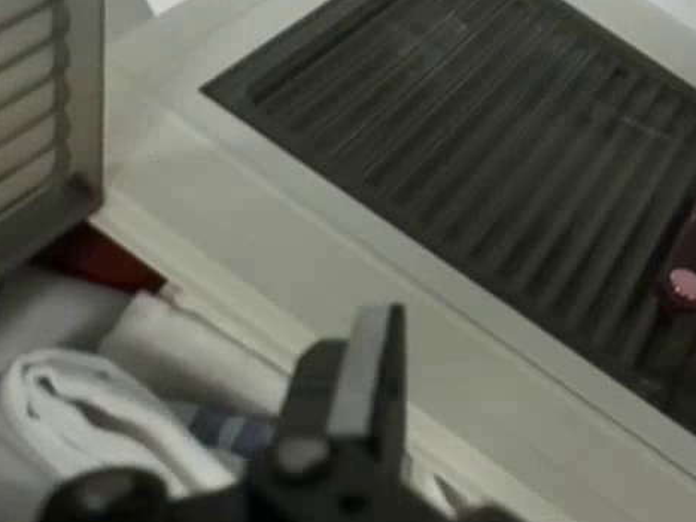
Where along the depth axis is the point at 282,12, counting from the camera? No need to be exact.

43 centimeters

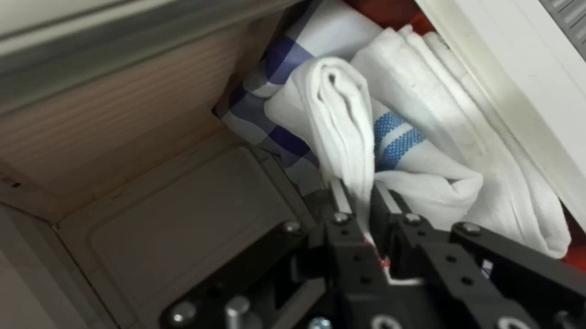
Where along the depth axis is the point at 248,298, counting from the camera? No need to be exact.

9 centimeters

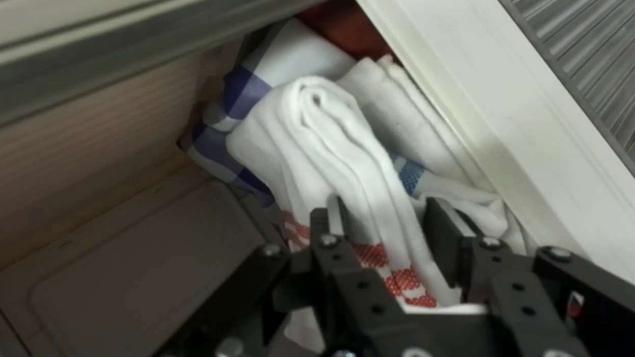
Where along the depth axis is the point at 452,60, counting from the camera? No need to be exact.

16 centimeters

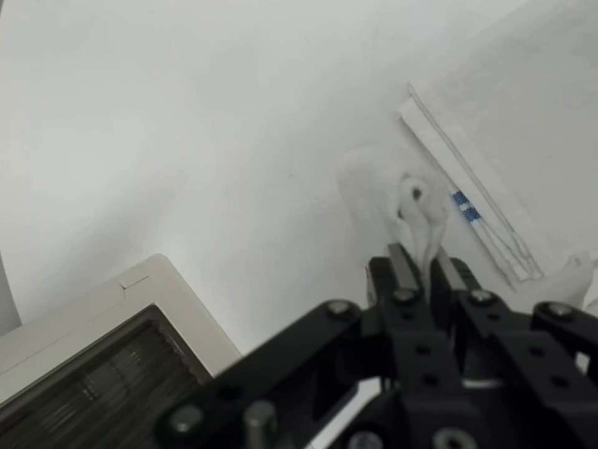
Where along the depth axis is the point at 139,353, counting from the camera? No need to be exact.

38 centimeters

